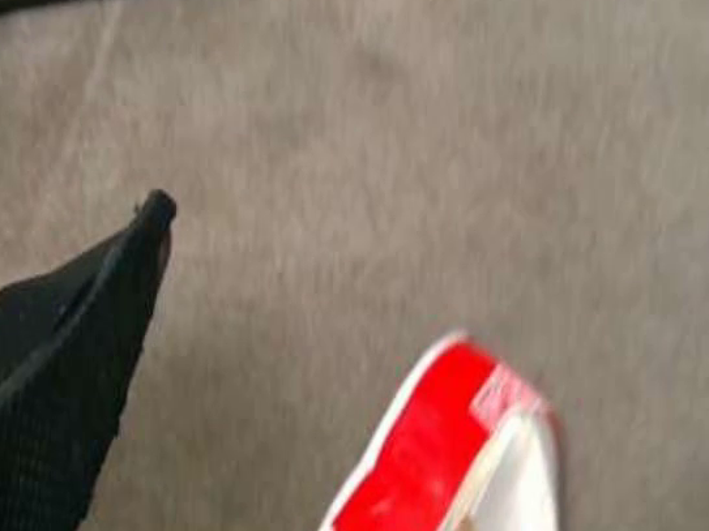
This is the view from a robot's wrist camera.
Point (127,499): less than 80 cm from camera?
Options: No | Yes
Yes
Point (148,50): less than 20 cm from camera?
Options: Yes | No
No
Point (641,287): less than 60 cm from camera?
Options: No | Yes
Yes
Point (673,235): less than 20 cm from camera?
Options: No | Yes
No
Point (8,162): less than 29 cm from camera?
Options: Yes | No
No
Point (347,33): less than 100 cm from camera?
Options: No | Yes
Yes
